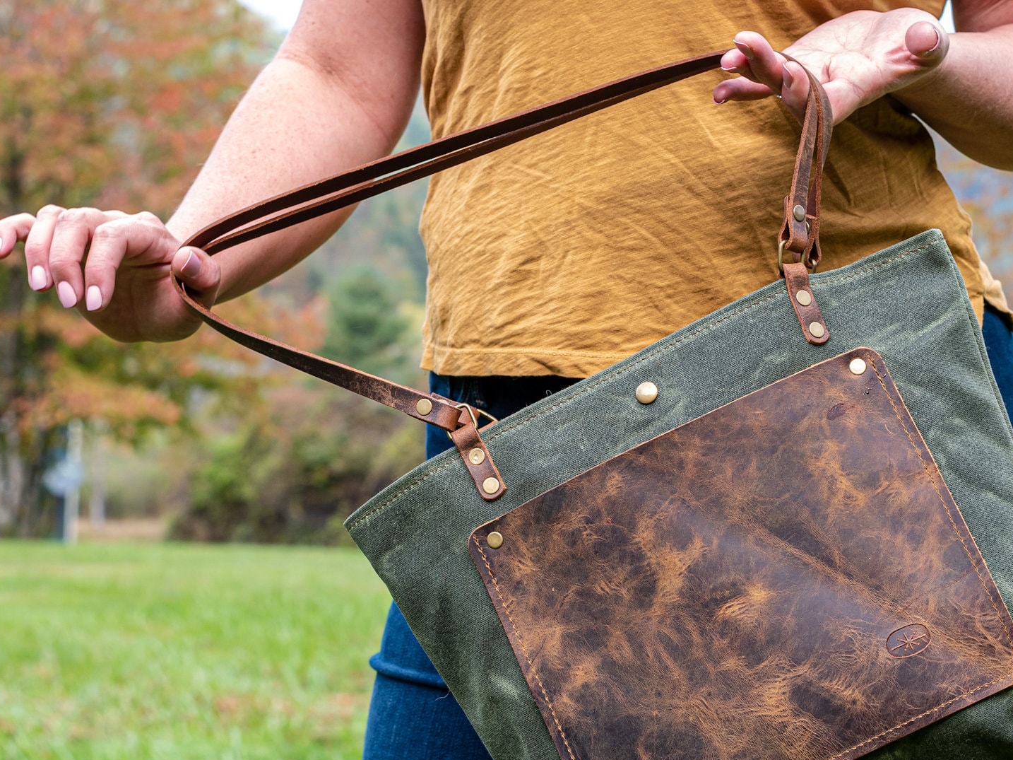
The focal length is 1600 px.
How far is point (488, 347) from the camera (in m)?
0.972
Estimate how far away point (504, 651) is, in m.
0.883
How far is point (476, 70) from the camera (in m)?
1.013
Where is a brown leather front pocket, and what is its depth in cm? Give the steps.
Position in the image: (747, 605)
Endpoints: (539, 705), (956, 505)
Size in the image = sqrt((956 - 539)**2 + (705 - 505)**2) = 462 px
Physical size ~ 25.1 cm
Distance = focal length * physical size / size in the image = 1600 * 25.1 / 462 = 86.9 cm
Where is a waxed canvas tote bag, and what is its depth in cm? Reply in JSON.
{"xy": [725, 566], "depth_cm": 87.0}
